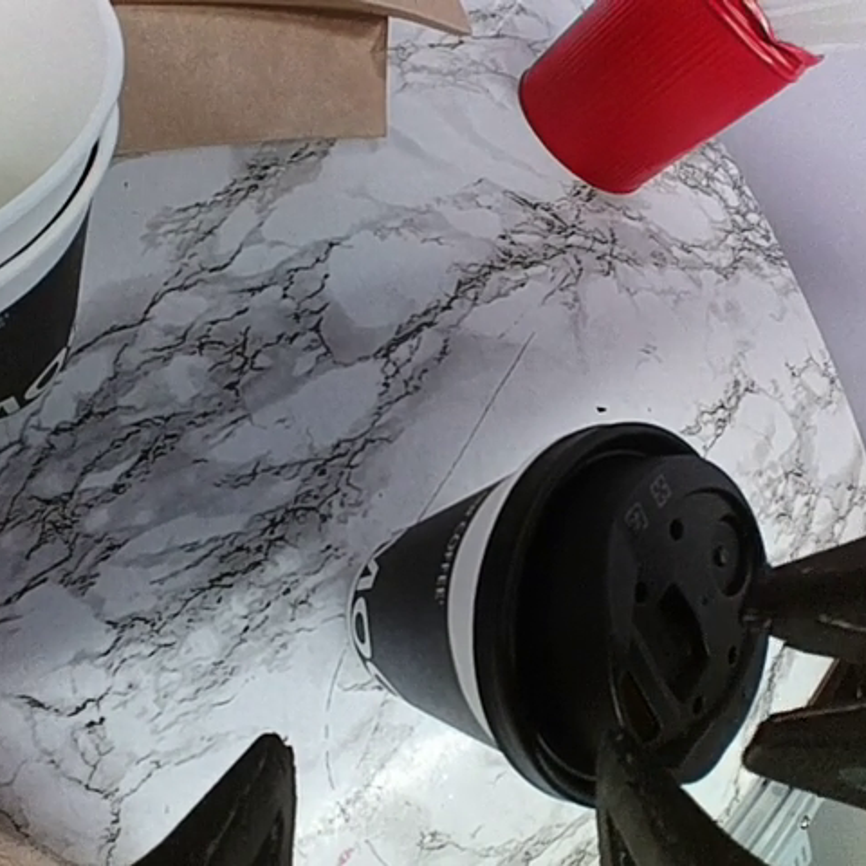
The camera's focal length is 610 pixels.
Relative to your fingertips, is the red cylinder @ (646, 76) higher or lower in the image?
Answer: Higher.
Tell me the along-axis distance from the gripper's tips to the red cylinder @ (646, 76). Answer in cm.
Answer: ~26 centimeters.
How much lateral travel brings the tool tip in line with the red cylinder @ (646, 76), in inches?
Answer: 4 inches to the right.
